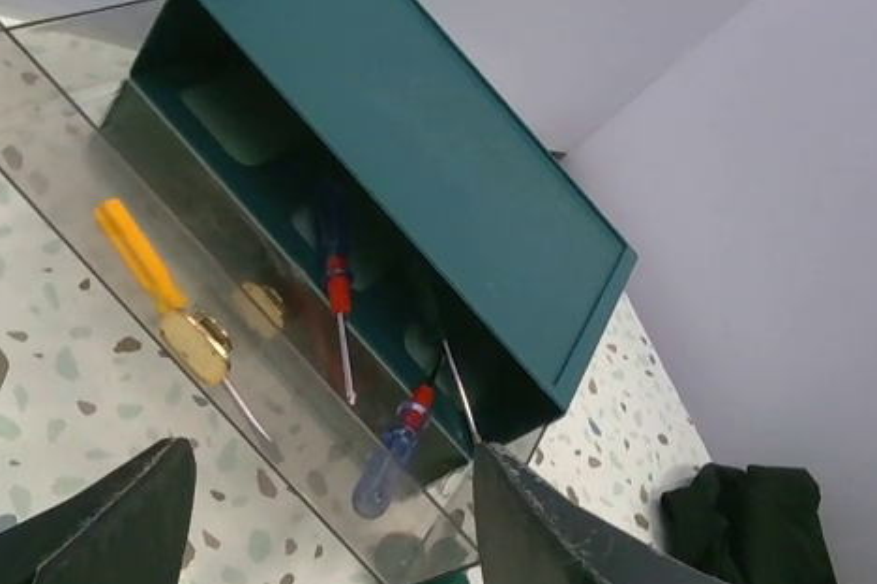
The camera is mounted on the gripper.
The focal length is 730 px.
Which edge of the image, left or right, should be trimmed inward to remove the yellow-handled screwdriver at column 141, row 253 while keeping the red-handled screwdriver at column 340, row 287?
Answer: left
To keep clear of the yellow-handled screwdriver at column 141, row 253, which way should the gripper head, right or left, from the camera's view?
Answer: right
